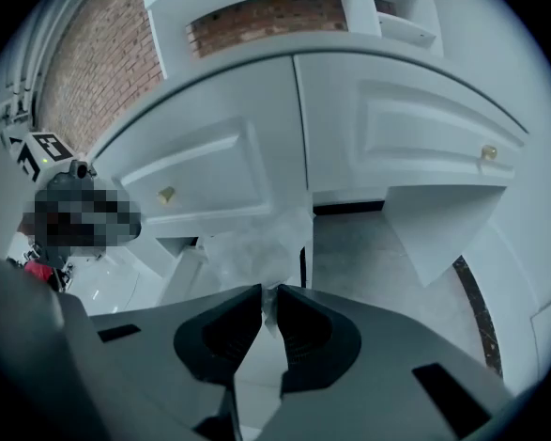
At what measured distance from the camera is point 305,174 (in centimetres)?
15.6

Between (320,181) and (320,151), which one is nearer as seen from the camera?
(320,151)

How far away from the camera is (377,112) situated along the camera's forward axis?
10.1 cm

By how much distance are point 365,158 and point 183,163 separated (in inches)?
8.59

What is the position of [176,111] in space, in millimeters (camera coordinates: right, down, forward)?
(-107, -118, 110)

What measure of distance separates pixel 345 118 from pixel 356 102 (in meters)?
0.018

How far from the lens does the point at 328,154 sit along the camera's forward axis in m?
0.138

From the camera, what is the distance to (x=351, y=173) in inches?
5.81

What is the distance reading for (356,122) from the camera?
11.2 centimetres

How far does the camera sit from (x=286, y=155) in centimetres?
14.3

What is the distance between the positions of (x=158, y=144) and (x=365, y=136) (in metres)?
0.242

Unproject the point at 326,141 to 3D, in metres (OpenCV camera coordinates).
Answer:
(0.052, -0.080, 0.129)

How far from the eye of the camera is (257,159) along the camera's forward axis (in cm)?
14.9

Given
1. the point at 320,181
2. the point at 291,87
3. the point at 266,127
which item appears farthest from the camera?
the point at 320,181

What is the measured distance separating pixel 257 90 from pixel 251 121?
30 mm

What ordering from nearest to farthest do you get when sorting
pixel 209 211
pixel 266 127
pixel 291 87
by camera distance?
pixel 291 87 < pixel 266 127 < pixel 209 211

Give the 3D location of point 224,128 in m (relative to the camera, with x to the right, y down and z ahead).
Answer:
(-0.052, -0.095, 0.126)

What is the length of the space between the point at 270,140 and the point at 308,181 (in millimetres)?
62

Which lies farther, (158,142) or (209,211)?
(209,211)

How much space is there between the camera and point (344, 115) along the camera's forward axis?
0.109 m

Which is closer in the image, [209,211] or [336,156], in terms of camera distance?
[336,156]

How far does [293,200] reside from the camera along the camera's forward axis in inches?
7.05

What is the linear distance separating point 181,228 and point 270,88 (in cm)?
26.1
